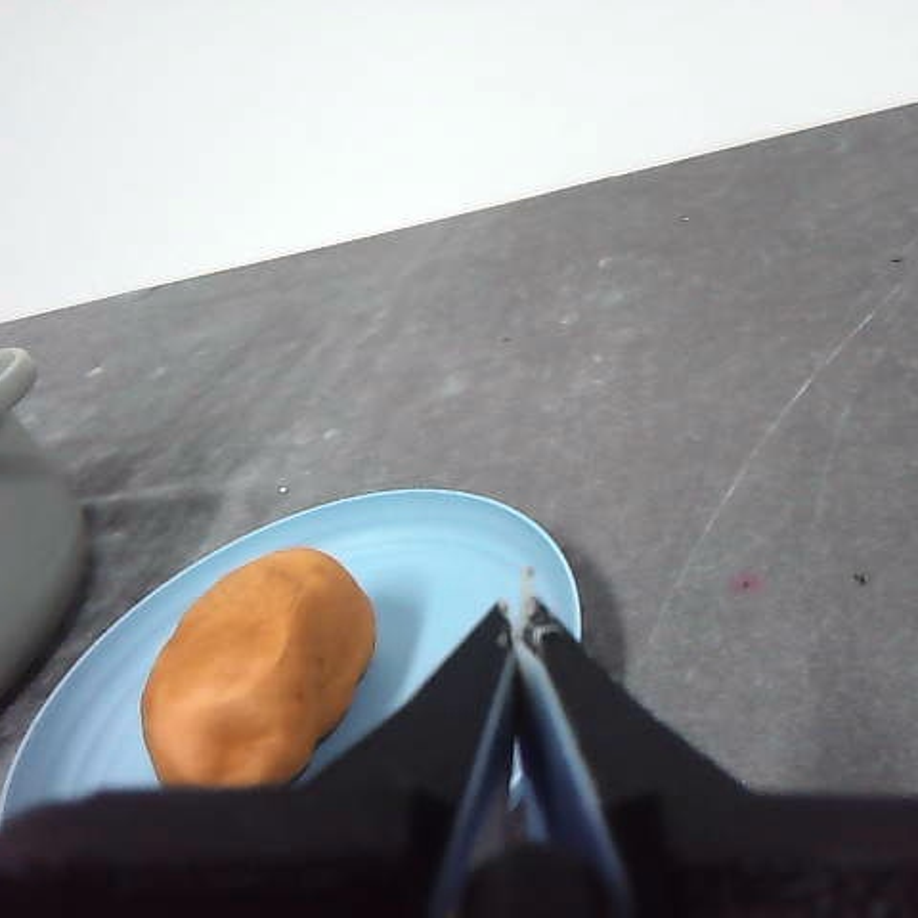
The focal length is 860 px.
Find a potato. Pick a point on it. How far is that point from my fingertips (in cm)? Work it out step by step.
Where the fingertips would meet: pixel (519, 622), depth: about 13.4 cm
Potato: pixel (261, 668), depth: about 25.4 cm
Ahead = object depth - fingertip depth = 25.4 - 13.4 = 12.0 cm
Right of the fingertips: about -7.6 cm
Down from the fingertips: about 3.7 cm
Distance = sqrt(ahead^2 + right^2 + down^2) = sqrt(12.0^2 + (-7.6)^2 + 3.7^2) = 14.7 cm
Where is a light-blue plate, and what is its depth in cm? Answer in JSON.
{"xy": [435, 555], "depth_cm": 35.4}
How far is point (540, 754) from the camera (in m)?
0.10
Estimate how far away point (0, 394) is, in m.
0.32
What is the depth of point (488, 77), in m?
0.71
